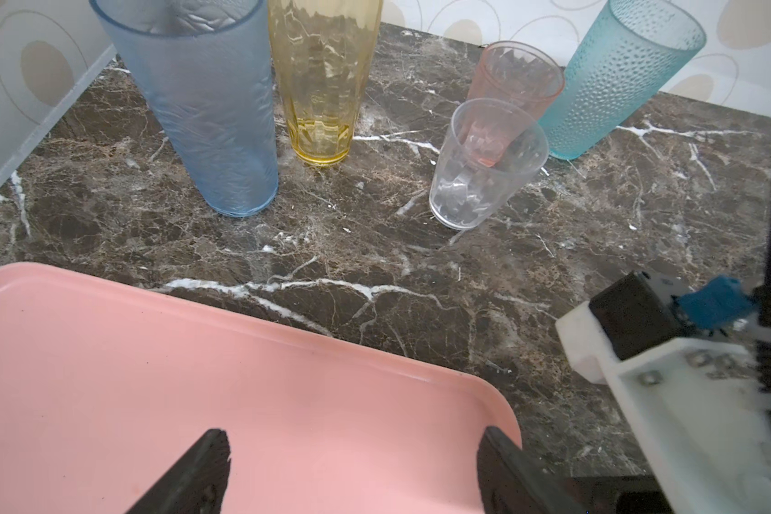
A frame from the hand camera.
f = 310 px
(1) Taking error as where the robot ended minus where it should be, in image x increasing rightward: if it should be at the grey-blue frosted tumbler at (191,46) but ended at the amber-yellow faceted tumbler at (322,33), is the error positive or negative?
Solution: Positive.
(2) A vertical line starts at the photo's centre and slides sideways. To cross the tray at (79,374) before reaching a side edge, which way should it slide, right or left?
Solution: Left.
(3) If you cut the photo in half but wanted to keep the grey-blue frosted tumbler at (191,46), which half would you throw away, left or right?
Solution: Right.
